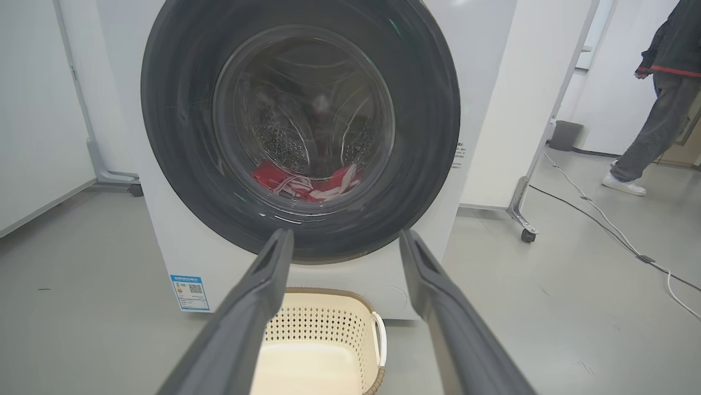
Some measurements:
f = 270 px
Estimate depth: the spot at pixel (172,51). I need it in millimeters. Answer: 358
Say whether the spot at pixel (305,185) sits closer to the lens than the spot at pixel (471,35) does. (yes/no) Answer: No.
I'm checking: the spot at pixel (176,281) further than 1000 millimeters from the camera? (yes/no) Answer: No.
How far into the scene is the spot at pixel (566,322), counting from the camera? I need it in millimeters. Answer: 714
Depth to the spot at pixel (598,185), please. I need it in millimeters. Answer: 1844
What is the depth value of the spot at pixel (534,206)? I need it in millimeters. Answer: 1396
